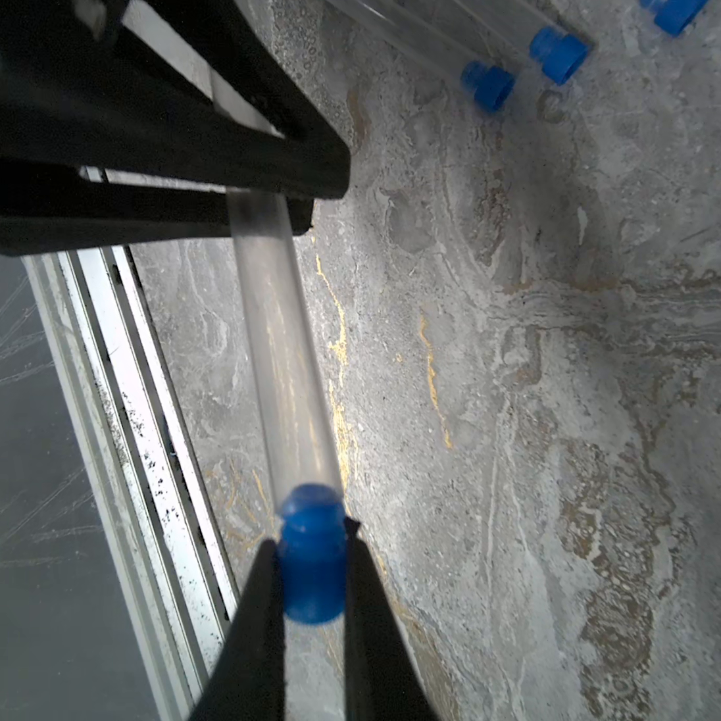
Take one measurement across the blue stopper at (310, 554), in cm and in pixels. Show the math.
Physical span ≈ 1.3 cm
Edges: (277, 554), (346, 554)
Apparent span = 346 - 277 = 69 px
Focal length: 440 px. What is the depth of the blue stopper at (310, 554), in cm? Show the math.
Distance from the camera = focal length * physical span / apparent span = 440 * 1.3 / 69 = 8.3 cm
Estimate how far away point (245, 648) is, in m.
0.066
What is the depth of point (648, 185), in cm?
18.5
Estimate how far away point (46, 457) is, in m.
0.319
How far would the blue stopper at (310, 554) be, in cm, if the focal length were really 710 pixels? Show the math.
Distance from the camera = focal length * physical span / apparent span = 710 * 1.3 / 69 = 13.4 cm
